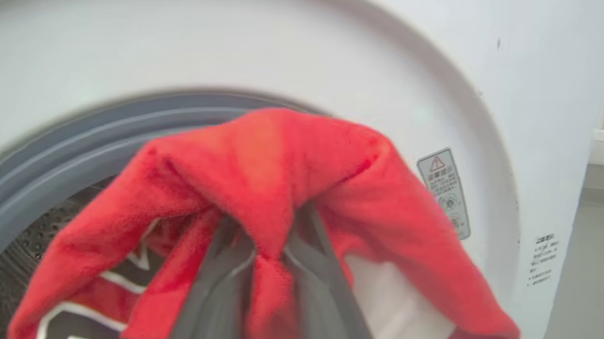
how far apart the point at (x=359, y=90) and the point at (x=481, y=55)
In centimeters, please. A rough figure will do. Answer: 8 cm
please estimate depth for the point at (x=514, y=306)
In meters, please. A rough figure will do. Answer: 0.33 m
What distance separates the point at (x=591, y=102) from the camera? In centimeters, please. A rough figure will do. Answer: 29 cm
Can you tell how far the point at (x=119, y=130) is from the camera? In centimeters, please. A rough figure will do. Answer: 19 cm
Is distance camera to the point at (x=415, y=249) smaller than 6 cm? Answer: no
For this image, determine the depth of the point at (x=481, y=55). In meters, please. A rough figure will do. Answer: 0.24 m
